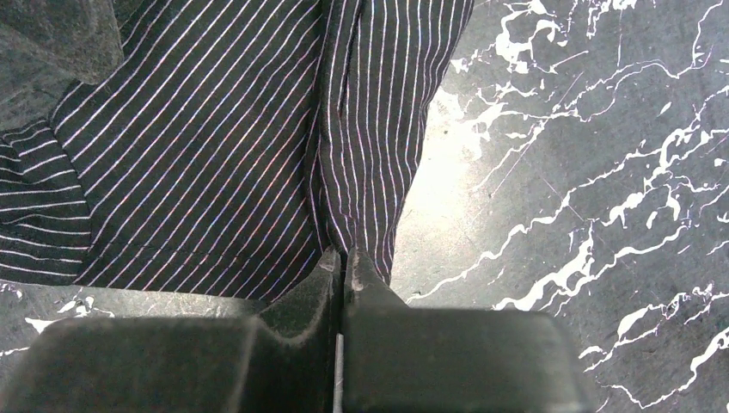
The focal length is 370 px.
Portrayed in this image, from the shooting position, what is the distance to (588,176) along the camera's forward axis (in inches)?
8.40

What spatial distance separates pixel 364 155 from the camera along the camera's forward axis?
0.15 meters

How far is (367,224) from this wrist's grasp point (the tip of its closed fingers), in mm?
16

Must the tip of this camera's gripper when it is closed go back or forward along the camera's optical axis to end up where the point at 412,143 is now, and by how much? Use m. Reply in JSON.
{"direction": "forward", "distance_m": 0.018}

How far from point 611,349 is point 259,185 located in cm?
23.0

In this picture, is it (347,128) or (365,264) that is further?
(347,128)

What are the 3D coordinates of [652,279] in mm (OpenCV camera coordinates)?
(182, 44, 233)

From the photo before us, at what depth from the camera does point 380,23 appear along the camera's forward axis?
0.492 ft

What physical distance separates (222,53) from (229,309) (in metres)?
0.10

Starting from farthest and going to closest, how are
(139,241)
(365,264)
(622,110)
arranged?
1. (622,110)
2. (139,241)
3. (365,264)

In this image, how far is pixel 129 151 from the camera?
13.6cm

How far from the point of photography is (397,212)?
16.8cm

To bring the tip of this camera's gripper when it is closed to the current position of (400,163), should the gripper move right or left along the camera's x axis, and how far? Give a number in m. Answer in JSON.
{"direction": "right", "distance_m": 0.023}

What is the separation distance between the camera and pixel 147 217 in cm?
14.0

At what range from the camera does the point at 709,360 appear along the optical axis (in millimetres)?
253

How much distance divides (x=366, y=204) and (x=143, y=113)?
9.1 centimetres

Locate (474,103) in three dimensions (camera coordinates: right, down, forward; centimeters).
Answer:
(5.6, -5.4, 18.9)

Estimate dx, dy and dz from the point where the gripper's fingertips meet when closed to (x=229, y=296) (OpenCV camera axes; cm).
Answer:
(-4.9, 1.8, 0.6)

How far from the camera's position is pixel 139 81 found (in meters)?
0.14

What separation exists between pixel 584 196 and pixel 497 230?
2.40 inches

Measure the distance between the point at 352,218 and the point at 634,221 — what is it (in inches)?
7.30

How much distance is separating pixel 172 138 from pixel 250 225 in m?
0.04

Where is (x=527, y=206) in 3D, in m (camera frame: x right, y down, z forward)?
(0.088, -0.002, 0.203)

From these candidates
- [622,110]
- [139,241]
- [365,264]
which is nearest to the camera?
[365,264]

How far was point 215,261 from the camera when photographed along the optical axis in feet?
0.49

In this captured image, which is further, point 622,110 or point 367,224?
point 622,110
